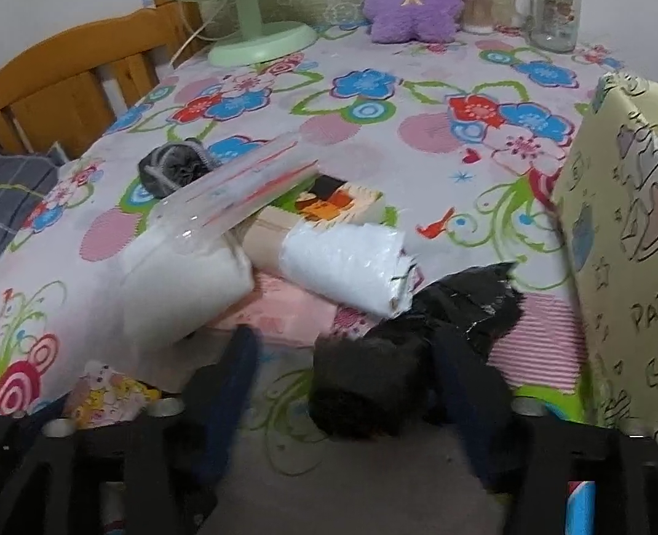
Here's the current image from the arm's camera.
(1) Along the viewing direction, how far away is pixel [392, 78]? Roughly is fine.
Solution: 0.36 metres, roughly.
(2) What's the depth of pixel [339, 305] in this frame? Roughly is fine.
Solution: Close to 0.19 metres.
(3) Range to pixel [478, 204]? Roughly is fine.
Solution: That's 0.22 metres.
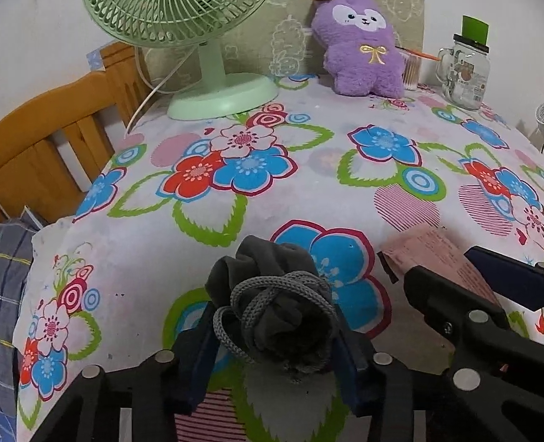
(4) Along the viewing direction, how far away is pixel [345, 347]? Roughly is fine.
Solution: 0.08 metres, roughly.
(5) What's the depth of pixel [106, 324] in this frame? Roughly is fine.
Solution: Close to 0.13 metres.
(6) Range to pixel [339, 271]? Roughly is fine.
Solution: That's 0.14 metres.
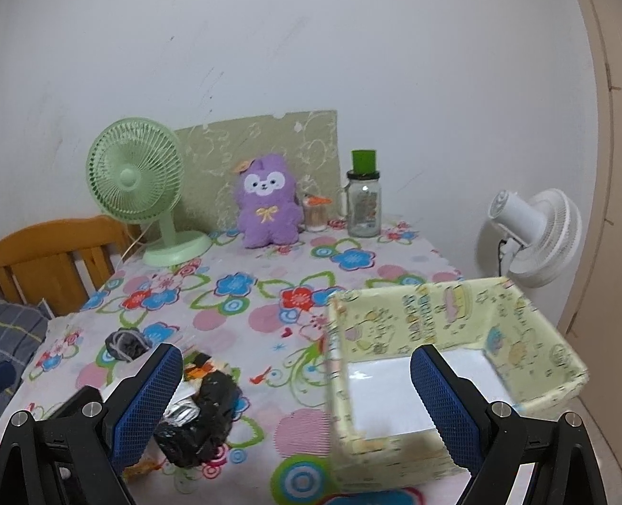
(7) Along the viewing direction, how far away is pixel [192, 147]? Roughly is fine.
Solution: 0.66 metres, roughly.
(8) What's the depth of pixel [197, 122] in this frame? Roughly is fine.
Solution: Close to 0.63 metres.
(9) Range to pixel [235, 61]? Roughly is fine.
Solution: That's 0.58 metres.
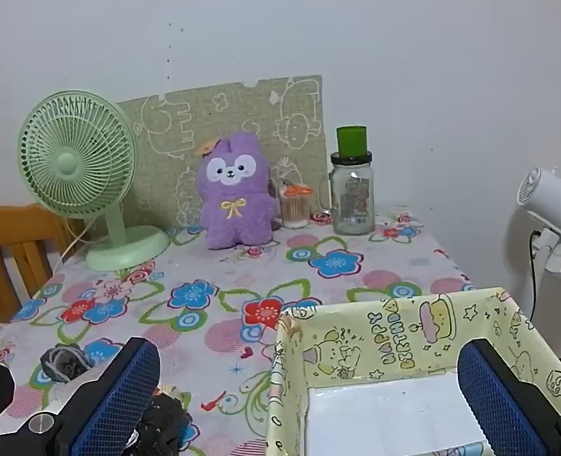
(10) Along the viewing direction, how far away is pixel [512, 361]? Roughly is fine.
Solution: 0.25 metres, roughly.
(11) What's the depth of pixel [50, 205] in this frame? Roughly is fine.
Solution: Close to 0.57 metres.
(12) Range to pixel [104, 38]? Roughly is fine.
Solution: That's 0.66 metres.
